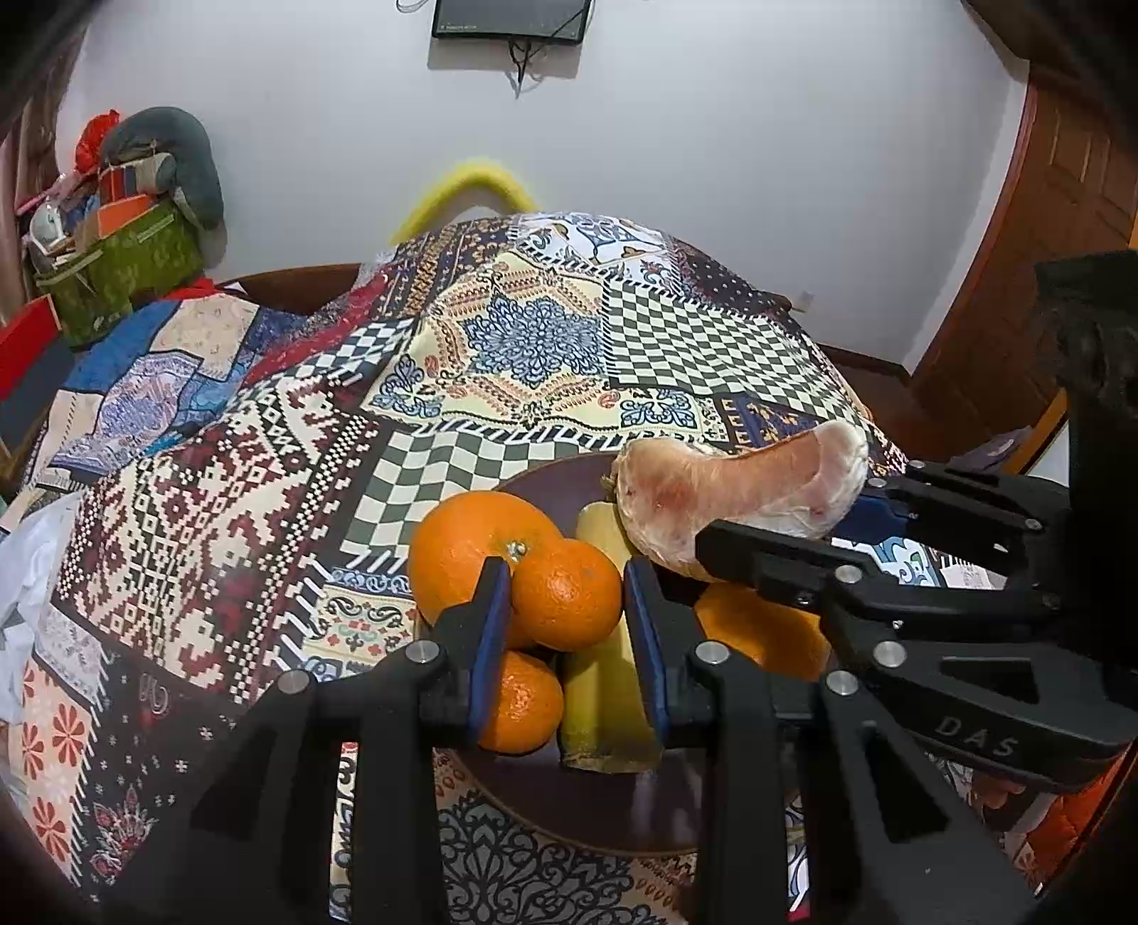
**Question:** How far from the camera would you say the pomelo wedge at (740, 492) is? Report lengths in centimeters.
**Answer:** 14.5cm

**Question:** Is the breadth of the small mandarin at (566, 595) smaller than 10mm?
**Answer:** no

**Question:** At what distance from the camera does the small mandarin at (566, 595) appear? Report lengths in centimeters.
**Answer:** 10.9cm

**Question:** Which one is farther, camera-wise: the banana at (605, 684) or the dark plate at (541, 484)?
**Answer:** the dark plate

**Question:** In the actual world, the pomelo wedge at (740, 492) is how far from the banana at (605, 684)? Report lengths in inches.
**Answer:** 3.2in

